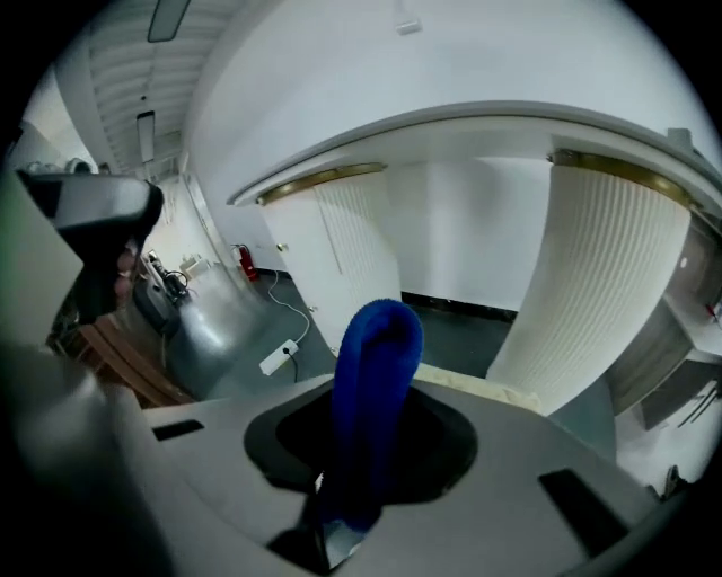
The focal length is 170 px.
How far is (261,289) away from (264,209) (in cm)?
147.1

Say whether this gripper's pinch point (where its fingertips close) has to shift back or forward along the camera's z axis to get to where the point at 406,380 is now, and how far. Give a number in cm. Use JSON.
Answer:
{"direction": "back", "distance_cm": 2.6}

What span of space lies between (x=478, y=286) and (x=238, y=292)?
2.177 meters

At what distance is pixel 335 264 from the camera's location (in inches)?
16.75

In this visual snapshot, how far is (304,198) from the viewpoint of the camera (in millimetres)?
333

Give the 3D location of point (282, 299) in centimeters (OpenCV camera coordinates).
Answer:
(-67.1, 8.3, 135.2)

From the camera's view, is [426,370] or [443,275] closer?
[426,370]

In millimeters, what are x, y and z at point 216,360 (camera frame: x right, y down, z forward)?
(-1007, 488, 907)

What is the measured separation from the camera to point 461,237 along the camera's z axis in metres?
0.619

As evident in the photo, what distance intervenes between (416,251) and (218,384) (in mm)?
1327

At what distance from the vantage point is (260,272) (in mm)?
1943

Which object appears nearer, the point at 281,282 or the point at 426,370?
the point at 426,370

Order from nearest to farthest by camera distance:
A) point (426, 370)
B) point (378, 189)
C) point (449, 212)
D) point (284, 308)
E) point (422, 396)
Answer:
point (422, 396)
point (426, 370)
point (378, 189)
point (449, 212)
point (284, 308)

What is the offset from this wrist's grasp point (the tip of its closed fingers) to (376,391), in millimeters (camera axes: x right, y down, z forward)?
(14, 0, -26)

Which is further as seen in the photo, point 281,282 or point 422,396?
point 281,282

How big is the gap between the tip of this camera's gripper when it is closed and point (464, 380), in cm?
20.2

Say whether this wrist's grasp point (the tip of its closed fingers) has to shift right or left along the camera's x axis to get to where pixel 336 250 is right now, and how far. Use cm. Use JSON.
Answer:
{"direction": "left", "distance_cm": 5.6}

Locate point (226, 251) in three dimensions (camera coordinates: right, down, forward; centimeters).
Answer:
(-237.9, -65.7, 247.4)

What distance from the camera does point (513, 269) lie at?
0.559m

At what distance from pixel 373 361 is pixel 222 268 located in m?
3.784

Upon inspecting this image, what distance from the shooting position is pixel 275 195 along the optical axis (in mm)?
336

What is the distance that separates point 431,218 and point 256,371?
45.80 inches

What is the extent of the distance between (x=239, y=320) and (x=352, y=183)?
1.436 metres

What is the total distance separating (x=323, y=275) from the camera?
450 millimetres

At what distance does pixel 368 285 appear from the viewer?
1.613 ft

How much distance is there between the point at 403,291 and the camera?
0.953 metres

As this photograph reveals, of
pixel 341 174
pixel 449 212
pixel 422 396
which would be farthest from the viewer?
pixel 449 212
